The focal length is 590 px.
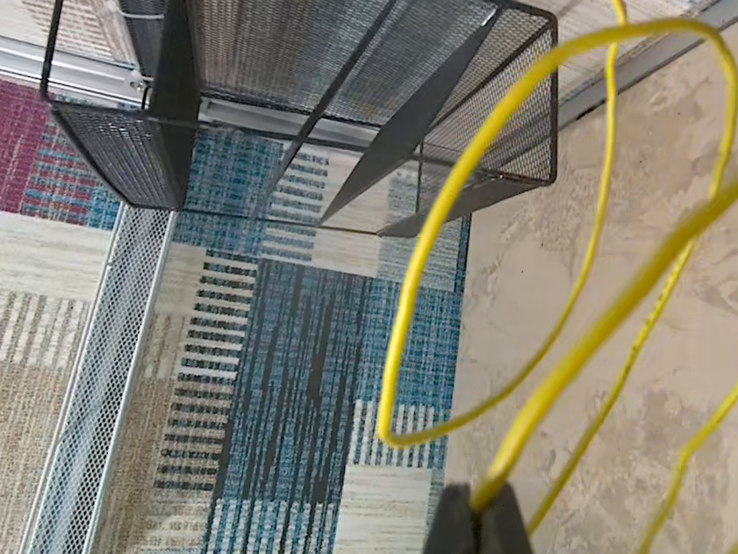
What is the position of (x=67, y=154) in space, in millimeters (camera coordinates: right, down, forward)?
(-332, -136, 731)

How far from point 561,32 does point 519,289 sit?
240mm

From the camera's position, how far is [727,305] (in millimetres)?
319

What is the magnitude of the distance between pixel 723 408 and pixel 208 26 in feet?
1.727

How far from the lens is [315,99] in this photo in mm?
687

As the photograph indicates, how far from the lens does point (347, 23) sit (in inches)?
20.86

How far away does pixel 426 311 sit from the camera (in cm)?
80.4

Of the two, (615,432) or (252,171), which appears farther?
(252,171)

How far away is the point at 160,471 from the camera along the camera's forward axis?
73.2 centimetres

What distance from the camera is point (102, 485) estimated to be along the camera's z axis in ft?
2.131

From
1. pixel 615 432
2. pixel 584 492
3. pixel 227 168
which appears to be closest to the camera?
pixel 615 432

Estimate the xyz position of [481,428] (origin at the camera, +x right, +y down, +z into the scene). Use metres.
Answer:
(0.122, 0.144, 0.632)

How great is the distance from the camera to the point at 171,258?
2.449 ft

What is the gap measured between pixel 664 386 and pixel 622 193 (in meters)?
0.142

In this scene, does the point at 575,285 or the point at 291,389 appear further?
the point at 291,389

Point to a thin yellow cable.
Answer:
[561,55]

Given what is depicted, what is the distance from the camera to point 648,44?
0.416 m

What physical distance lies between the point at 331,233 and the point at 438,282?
15.5 cm
